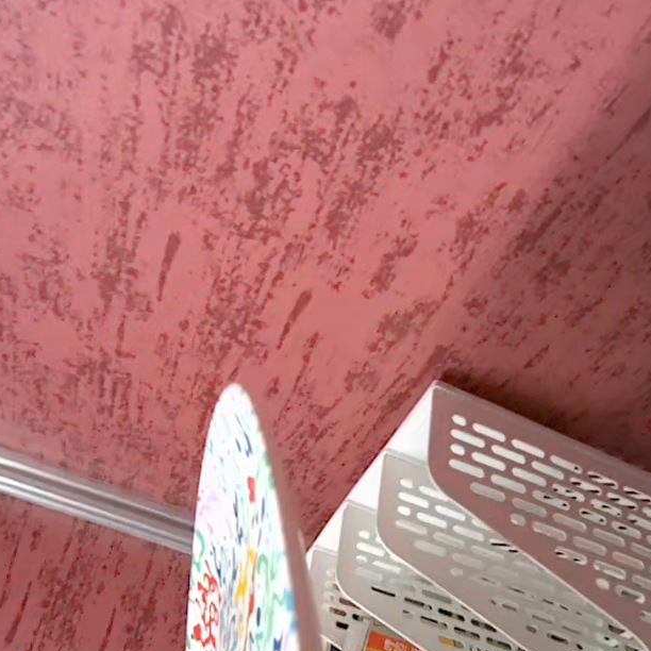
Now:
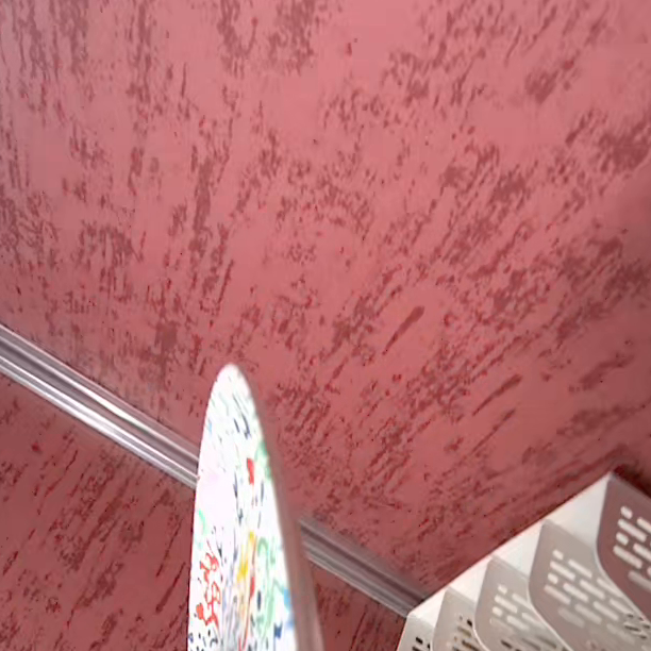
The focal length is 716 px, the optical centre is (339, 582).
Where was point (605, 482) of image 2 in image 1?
[431, 393]
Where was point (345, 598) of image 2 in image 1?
hidden
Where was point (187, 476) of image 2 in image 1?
[15, 487]
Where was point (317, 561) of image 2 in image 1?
[181, 548]
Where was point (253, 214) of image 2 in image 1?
out of view
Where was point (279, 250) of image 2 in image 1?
out of view
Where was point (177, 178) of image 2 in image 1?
out of view
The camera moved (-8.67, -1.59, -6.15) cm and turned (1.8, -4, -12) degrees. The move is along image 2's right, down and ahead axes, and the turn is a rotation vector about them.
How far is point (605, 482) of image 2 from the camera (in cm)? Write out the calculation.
Same point in image 1: (431, 393)
Lens distortion: small, but non-square pixels can throw off triangulation
Depth by eye: about 55.8 cm
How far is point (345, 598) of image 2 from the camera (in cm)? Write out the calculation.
Same point in image 1: hidden, so can't triangulate
Depth by eye: about 89.8 cm
